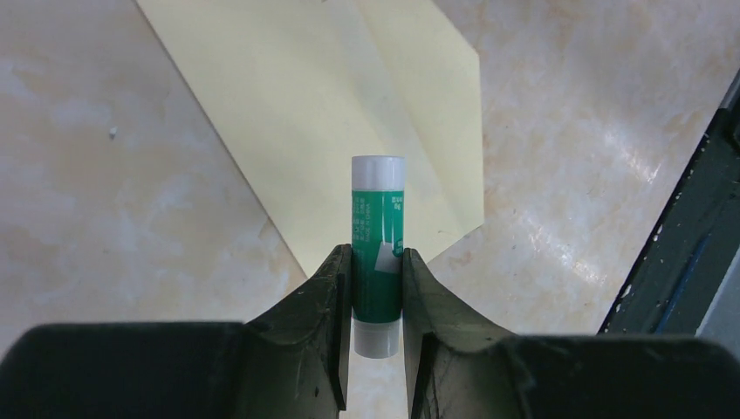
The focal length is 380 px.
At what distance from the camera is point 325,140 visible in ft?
0.76

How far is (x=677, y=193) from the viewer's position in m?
0.36

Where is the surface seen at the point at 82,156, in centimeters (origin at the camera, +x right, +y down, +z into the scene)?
(-15.0, -2.7, 19.1)

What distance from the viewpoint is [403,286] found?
128 millimetres

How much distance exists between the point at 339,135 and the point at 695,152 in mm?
361

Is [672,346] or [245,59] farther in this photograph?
[245,59]

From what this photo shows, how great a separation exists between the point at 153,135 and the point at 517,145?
0.799 feet

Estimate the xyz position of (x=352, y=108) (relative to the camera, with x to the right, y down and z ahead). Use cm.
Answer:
(-1.5, -6.3, 23.6)

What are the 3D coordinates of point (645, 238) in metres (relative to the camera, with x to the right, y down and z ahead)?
(0.254, 0.028, 0.352)

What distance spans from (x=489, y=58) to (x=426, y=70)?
0.05 meters

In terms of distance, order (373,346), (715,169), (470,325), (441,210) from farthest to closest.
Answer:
(715,169) → (441,210) → (373,346) → (470,325)

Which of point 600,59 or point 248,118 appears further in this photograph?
point 600,59

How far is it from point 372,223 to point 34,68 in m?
0.18

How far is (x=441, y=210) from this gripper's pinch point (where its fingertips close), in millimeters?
128

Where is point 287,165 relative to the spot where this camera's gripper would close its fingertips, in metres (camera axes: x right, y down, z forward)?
(-0.053, -0.046, 0.078)

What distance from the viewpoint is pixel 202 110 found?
20.8cm

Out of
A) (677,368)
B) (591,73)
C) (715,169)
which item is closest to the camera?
(677,368)

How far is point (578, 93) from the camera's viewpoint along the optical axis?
0.30 metres

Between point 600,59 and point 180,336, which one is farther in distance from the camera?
point 600,59

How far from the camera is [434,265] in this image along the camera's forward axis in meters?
0.27

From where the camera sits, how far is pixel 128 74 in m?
0.19

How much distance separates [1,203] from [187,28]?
4.95 inches

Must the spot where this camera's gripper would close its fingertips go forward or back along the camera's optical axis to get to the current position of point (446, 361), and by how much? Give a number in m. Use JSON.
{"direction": "back", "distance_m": 0.092}

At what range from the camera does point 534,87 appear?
28.6 cm

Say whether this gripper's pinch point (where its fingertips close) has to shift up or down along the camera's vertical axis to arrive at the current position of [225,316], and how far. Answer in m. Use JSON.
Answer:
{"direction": "down", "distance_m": 0.045}

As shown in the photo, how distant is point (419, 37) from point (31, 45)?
20.7cm

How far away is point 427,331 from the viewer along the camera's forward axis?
7.7cm
